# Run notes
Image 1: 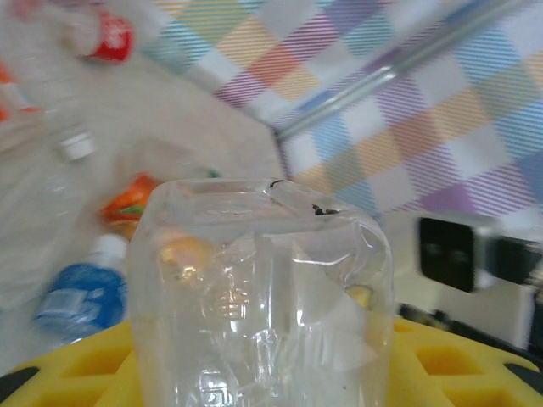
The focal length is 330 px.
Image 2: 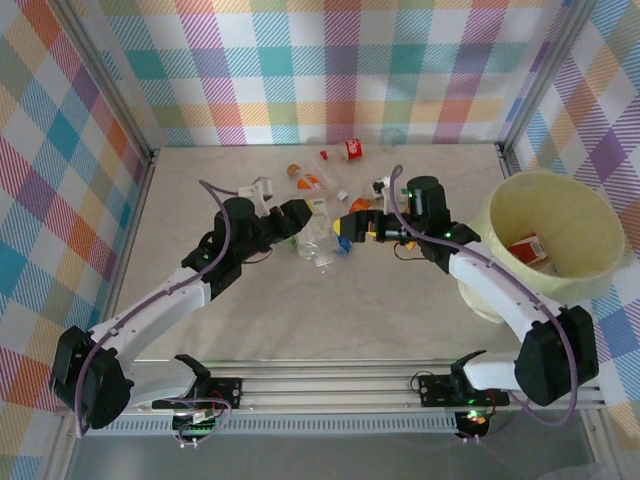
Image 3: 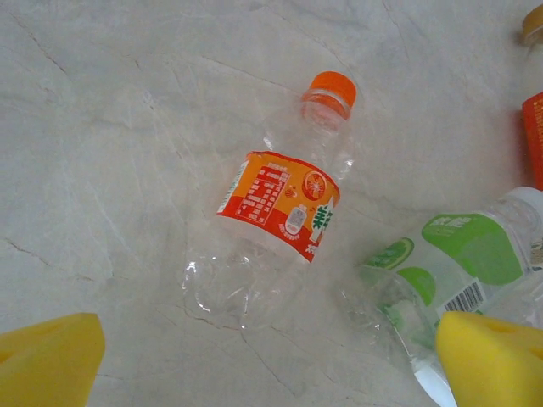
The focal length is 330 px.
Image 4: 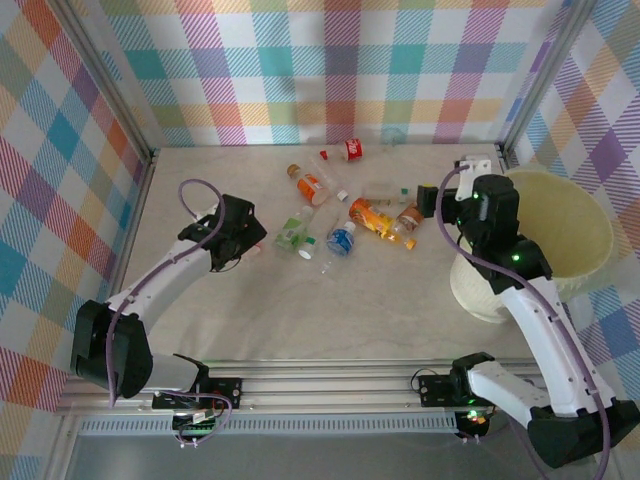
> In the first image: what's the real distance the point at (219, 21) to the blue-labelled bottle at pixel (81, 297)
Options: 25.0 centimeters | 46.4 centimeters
46.4 centimeters
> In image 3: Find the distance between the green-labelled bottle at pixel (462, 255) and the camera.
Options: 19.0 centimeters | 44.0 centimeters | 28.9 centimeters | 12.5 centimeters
19.0 centimeters
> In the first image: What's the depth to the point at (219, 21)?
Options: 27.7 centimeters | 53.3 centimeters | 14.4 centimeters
53.3 centimeters
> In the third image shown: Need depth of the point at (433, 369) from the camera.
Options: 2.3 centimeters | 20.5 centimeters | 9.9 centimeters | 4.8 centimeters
20.5 centimeters
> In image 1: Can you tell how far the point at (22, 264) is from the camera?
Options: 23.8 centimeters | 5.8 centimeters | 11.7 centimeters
23.8 centimeters
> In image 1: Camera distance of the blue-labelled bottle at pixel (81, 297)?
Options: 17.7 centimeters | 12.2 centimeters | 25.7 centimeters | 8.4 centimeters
25.7 centimeters
